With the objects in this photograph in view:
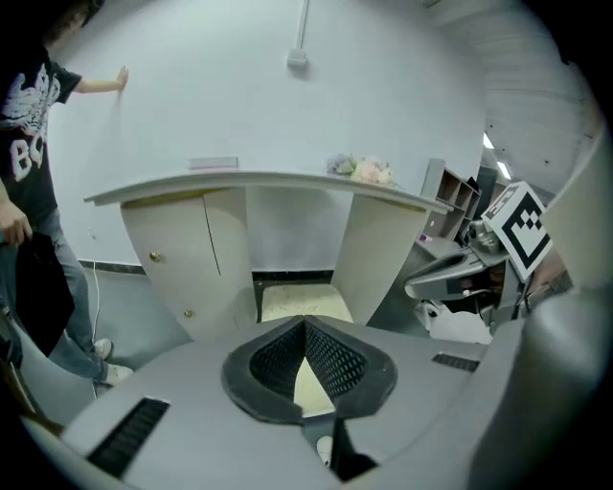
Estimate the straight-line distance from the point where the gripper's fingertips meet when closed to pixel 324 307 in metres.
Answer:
0.30

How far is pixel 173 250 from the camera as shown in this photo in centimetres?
26.4

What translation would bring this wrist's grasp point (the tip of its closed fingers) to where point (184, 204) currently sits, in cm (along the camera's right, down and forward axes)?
(-25.6, -13.8, 12.9)

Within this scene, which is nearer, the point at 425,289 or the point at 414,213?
the point at 425,289

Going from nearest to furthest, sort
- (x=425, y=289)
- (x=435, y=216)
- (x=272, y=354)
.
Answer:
(x=272, y=354)
(x=425, y=289)
(x=435, y=216)

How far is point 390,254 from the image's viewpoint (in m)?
0.48

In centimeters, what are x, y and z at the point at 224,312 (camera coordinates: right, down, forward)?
(-28.3, 23.5, 44.2)

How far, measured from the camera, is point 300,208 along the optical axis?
0.81m

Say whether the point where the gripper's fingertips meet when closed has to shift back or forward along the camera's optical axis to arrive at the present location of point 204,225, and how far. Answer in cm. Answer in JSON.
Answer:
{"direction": "forward", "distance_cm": 18.4}

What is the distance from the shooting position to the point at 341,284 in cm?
66.7

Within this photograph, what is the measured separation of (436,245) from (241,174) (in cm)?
131.7

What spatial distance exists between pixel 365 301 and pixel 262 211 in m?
0.71

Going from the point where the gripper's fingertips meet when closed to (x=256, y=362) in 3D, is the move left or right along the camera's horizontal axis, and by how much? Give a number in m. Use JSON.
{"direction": "left", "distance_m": 0.032}

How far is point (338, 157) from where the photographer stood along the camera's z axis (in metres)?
0.51

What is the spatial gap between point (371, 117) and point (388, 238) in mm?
702

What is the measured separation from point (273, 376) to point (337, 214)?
0.88m

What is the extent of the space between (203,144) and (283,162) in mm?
410

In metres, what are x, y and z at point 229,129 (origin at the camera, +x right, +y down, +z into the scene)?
(-0.358, -0.549, 0.526)

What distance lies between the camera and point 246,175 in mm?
204

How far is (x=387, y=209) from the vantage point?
0.40 metres

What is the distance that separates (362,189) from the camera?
0.27 metres

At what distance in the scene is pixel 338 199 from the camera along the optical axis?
82.4 cm

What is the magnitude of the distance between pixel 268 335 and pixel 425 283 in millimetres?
176

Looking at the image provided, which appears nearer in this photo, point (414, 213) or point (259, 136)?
point (414, 213)

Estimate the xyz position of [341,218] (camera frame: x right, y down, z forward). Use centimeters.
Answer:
(23.0, -17.2, 89.5)

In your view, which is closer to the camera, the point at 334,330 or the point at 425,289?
the point at 334,330

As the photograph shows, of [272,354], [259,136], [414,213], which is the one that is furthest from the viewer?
[259,136]
